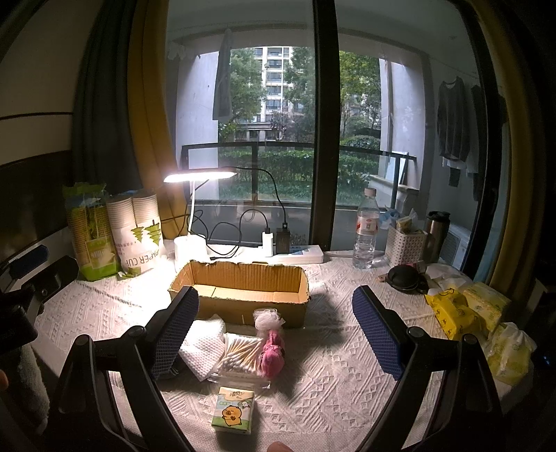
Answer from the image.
Input: which of the power strip at pixel [295, 252] and the spot at pixel [271, 400] does the camera see from farther away
Output: the power strip at pixel [295, 252]
Input: How far does the camera sit from the white textured tablecloth at pixel [348, 348], in centimetres?
Output: approx. 31.3 centimetres
Input: i need the depth for the lit desk lamp at pixel [200, 174]
Report lengths in centimetres.
Output: approx. 39.6 centimetres
Input: Quick one: depth of the open cardboard box at pixel [243, 289], in centimetres?
Output: approx. 47.6 centimetres
Input: For this image, determine the depth of the pink soft toy at pixel [273, 351]. Report lengths in centimetres.
Output: approx. 26.8 centimetres
Input: How far away does the white basket at pixel [405, 245] sit from the point where this was shot, in centimetres?
Output: approx. 51.3 centimetres
Input: How much larger is the depth of the spot at pixel [327, 188] than that of the spot at pixel [375, 291], in centimetres?
Output: approx. 19.8 centimetres
